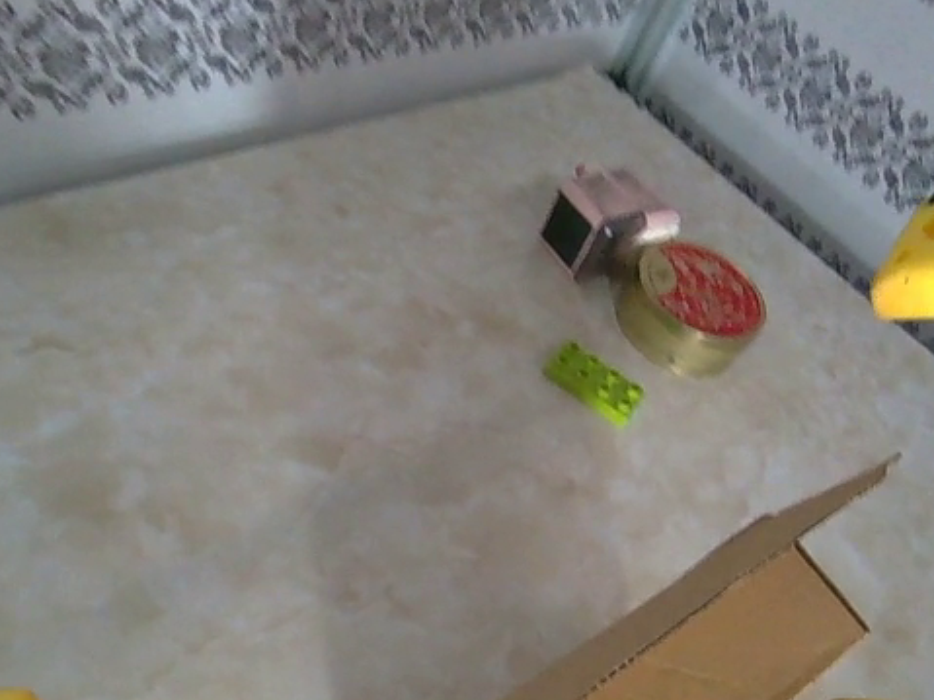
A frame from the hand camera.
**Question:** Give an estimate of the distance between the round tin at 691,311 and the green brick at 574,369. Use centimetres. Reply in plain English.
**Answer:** I get 9.5 centimeters.

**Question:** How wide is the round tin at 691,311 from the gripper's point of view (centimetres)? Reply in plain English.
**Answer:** Maybe 9.0 centimeters.

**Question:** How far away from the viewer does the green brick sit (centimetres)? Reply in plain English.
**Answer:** About 50.1 centimeters from the camera.

